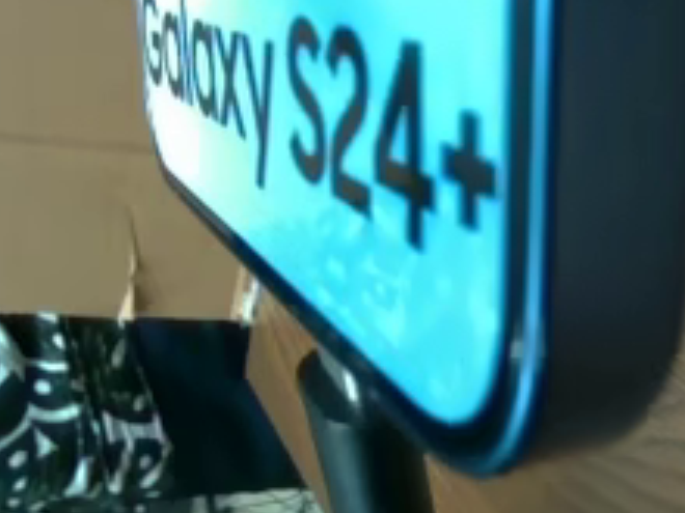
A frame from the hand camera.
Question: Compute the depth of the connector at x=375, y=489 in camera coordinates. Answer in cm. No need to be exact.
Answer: 8 cm.

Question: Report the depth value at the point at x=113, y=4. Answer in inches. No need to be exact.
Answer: 33 in.

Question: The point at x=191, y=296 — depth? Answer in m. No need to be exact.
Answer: 0.91 m.

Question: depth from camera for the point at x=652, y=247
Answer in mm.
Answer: 37 mm.

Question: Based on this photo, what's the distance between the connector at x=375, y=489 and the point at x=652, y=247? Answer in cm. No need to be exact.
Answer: 4 cm.

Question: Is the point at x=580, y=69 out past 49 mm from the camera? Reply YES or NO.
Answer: NO.

